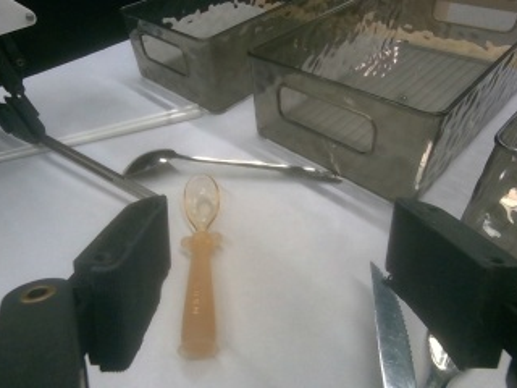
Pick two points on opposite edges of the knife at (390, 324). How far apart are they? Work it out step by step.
True span ≈ 1.3 cm
Edges: (377, 327), (402, 323)
Span in pixels = √((402 − 377)² + (327 − 323)²) = 25 px
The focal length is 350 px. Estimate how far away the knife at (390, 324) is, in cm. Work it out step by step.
Distance = focal length × true span ÷ span in pixels = 350 × 1.3 ÷ 25 = 18.2 cm
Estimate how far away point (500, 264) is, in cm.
6.7
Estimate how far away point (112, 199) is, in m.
0.281
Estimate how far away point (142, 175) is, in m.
0.299
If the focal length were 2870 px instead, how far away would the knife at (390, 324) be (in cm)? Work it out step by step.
Distance = focal length × true span ÷ span in pixels = 2870 × 1.3 ÷ 25 = 149.2 cm
